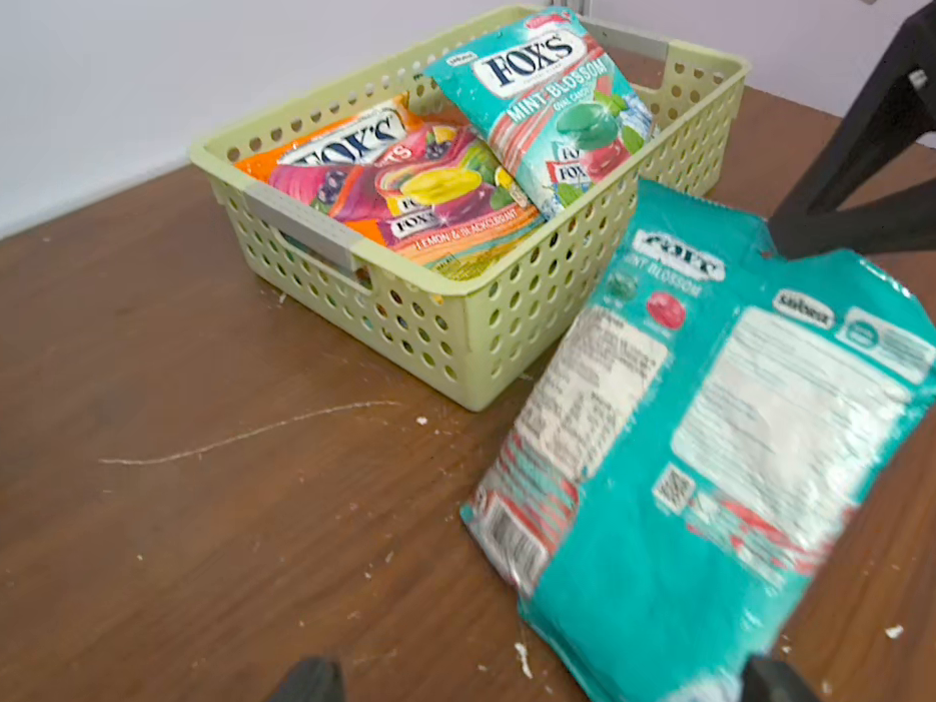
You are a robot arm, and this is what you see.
<question>To bring the pale yellow-green perforated plastic basket seen at (475, 341) over to the teal glossy candy packet, does the robot need to move it down or up in the image?
A: down B: up</question>
<answer>A</answer>
<question>Estimate the width of the teal glossy candy packet: is it below 20 centimeters?
A: No B: Yes</question>
<answer>B</answer>
<question>Locate the teal glossy candy packet first; is the pale yellow-green perforated plastic basket seen at (475, 341) on its left or right side in the image?
A: right B: left</question>
<answer>B</answer>
